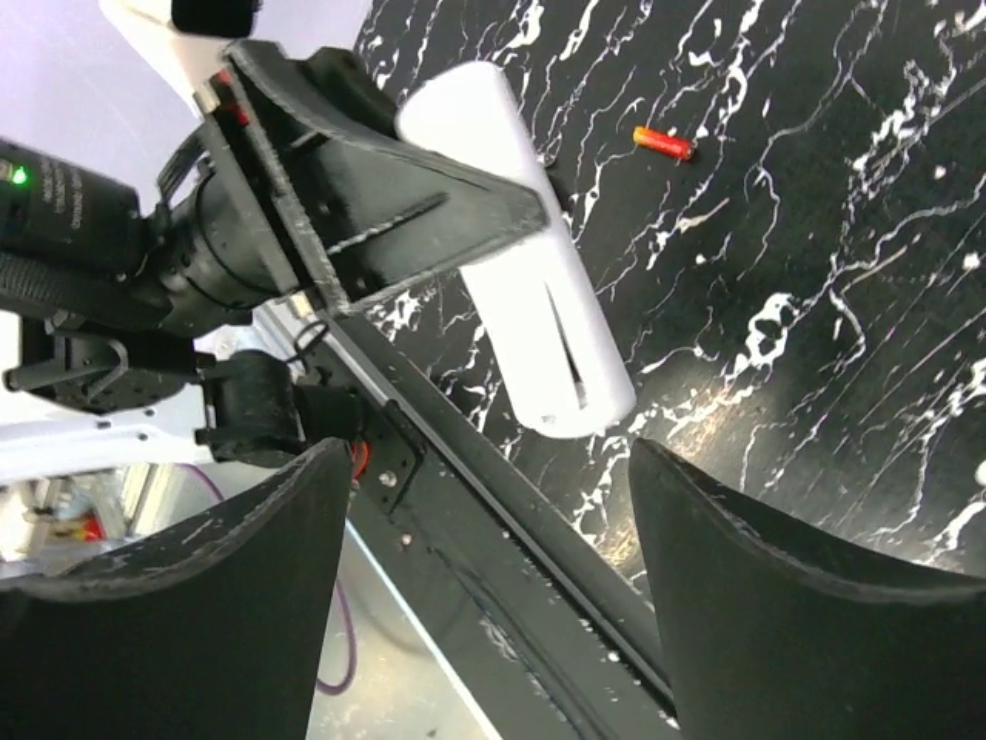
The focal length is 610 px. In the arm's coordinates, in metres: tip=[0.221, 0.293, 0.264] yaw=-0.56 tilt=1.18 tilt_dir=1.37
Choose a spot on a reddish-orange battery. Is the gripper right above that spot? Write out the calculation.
Reddish-orange battery: pixel (675, 147)
Where the gripper would land: (782, 468)
Offset right in the image ≈ -0.043 m
Offset up in the image ≈ 0.203 m
Image right, in the arm's axes = (cos(yaw), sin(yaw)) = (cos(-0.56), sin(-0.56)) = (0.847, -0.531)
Image up, in the arm's axes = (-sin(yaw), cos(yaw)) = (0.531, 0.847)
Move = offset right × image right + offset up × image up = -0.043 × (0.847, -0.531) + 0.203 × (0.531, 0.847) = (0.071, 0.195) m
Target = tip + move = (0.221, 0.293) + (0.071, 0.195) = (0.292, 0.488) m
Distance to move = √(0.071² + 0.195²) = 0.208 m
Lined up (within 0.02 m)? 0.208 ≥ 0.02, so no
